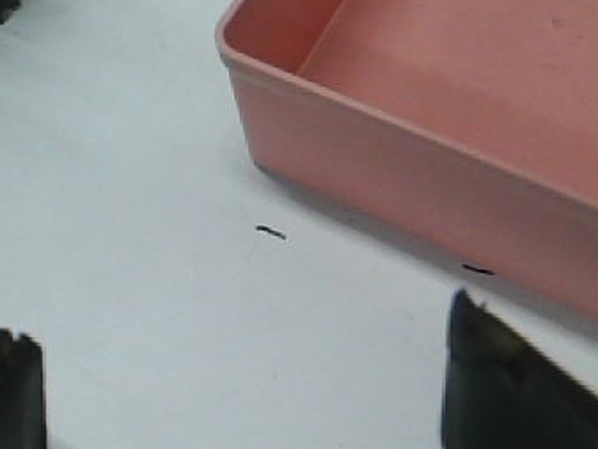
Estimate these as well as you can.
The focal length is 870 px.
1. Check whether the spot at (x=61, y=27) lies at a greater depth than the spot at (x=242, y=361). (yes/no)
Yes
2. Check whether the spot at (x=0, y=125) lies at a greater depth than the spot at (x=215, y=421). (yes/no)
Yes
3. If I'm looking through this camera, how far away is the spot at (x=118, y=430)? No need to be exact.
383 millimeters
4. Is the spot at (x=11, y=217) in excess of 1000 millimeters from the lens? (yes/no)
No
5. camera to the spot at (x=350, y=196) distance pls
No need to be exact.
415 millimeters
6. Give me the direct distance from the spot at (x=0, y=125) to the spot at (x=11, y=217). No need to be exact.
57 millimeters
